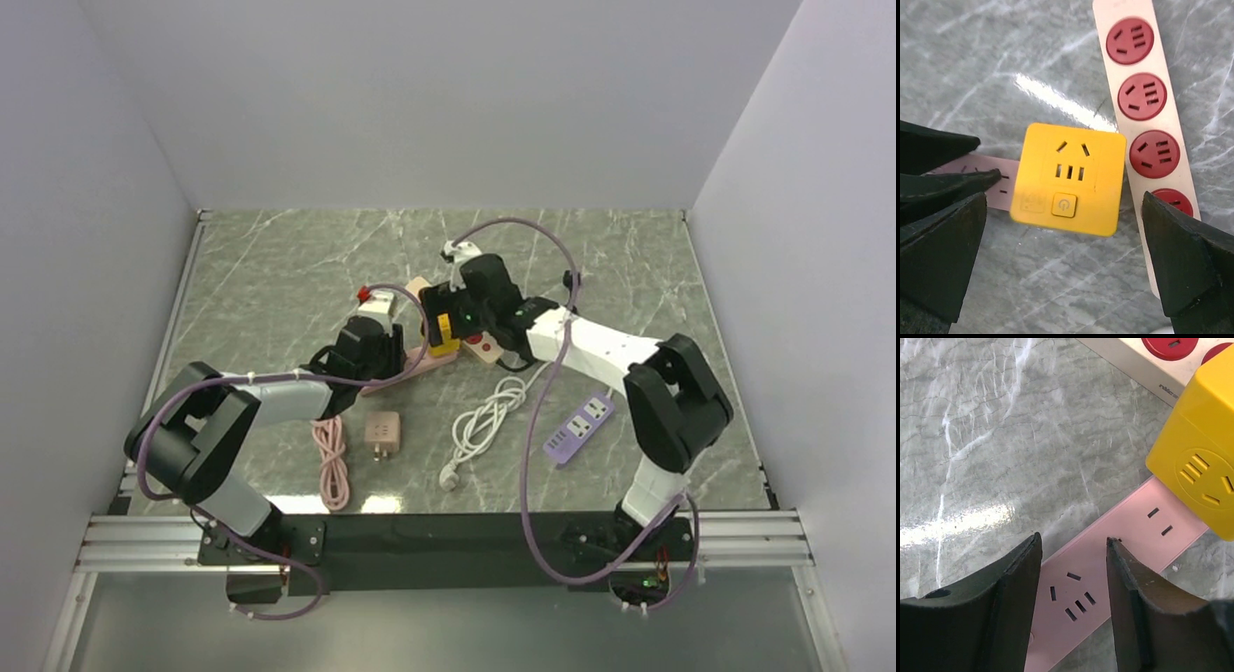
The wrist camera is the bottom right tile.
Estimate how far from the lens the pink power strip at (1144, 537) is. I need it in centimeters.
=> 15.4 centimeters.
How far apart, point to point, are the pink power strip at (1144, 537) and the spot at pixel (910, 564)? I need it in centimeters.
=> 13.3 centimeters.
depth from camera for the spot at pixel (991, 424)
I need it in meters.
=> 0.181 meters.
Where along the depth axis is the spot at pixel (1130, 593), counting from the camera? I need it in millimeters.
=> 76 millimeters.
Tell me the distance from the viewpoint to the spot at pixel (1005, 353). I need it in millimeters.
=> 186 millimeters.
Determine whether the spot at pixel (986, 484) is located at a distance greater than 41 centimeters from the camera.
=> No.
